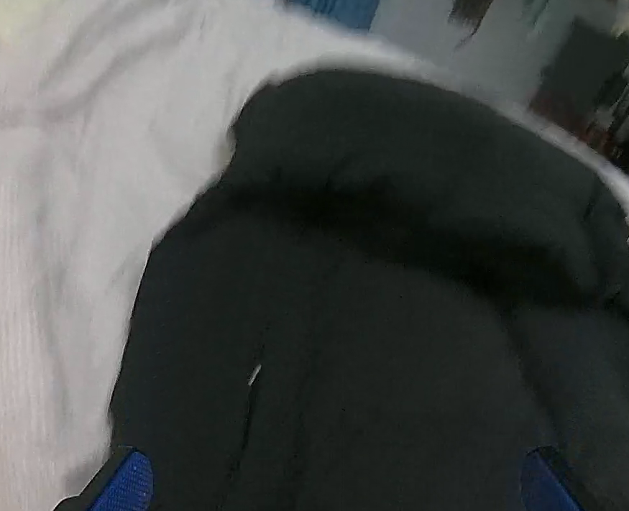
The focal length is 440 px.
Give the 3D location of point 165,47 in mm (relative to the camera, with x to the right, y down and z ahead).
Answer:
(-214, -307, 569)

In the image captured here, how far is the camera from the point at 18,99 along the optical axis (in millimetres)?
371

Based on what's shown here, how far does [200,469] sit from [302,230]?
0.220m

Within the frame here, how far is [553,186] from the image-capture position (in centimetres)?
37.7

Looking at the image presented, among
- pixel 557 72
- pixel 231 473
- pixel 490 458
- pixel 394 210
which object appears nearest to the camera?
pixel 231 473

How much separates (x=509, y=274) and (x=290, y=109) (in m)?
0.240

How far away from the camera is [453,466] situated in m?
0.240

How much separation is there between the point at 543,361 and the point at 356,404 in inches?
7.66

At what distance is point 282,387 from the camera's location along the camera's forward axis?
0.257 meters

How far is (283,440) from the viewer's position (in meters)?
0.229

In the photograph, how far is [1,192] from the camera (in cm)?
29.5

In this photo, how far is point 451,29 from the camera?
6.677ft

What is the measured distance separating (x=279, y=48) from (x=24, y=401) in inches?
25.16

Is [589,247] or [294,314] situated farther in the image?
[589,247]

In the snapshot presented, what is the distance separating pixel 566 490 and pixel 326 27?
91.7 cm

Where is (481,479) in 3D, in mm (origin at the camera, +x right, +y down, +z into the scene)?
(104, 136, 236)

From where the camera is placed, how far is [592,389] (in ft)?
1.129

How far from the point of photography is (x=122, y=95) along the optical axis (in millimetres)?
467

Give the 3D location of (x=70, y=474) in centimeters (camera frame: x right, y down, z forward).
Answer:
(-14.2, 11.9, 20.4)

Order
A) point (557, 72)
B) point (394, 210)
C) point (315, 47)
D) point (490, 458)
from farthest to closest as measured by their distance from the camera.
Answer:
point (557, 72)
point (315, 47)
point (394, 210)
point (490, 458)

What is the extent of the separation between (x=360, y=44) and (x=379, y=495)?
82.0cm

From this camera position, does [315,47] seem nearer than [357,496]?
No
